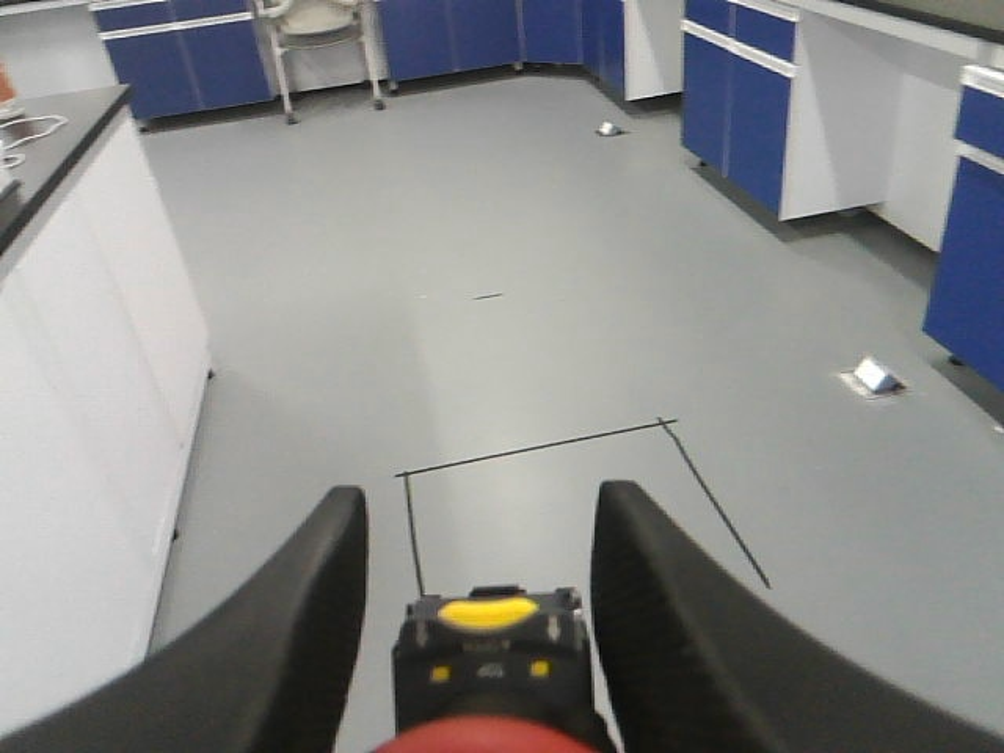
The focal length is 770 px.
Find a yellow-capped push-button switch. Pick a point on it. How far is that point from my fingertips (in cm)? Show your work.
Where the fingertips would meet: at (485, 536), depth: about 12.0 cm
Yellow-capped push-button switch: at (479, 612), depth: about 11.8 cm
Ahead = object depth - fingertip depth = 11.8 - 12.0 = -0.2 cm
Right of the fingertips: about -0.1 cm
Down from the fingertips: about 1.1 cm
Straight-line distance = sqrt(ahead^2 + right^2 + down^2) = sqrt((-0.2)^2 + (-0.1)^2 + 1.1^2) = 1.1 cm
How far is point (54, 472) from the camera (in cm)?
111.0
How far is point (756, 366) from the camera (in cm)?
188.9
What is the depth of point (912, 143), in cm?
224.2
